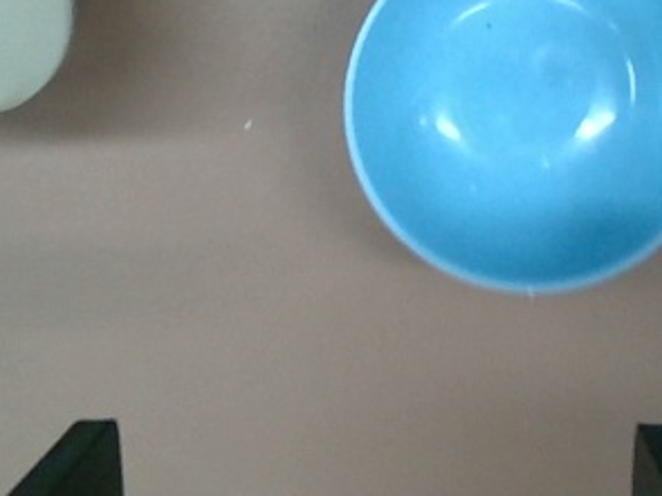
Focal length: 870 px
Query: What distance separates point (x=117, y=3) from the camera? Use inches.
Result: roughly 14.4 in
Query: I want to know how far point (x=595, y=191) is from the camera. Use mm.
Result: roughly 335 mm
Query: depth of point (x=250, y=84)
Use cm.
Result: roughly 36.8 cm
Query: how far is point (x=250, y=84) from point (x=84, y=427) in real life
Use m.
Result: roughly 0.234 m
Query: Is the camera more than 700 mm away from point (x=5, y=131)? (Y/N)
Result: N
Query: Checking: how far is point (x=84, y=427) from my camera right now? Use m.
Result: roughly 0.157 m
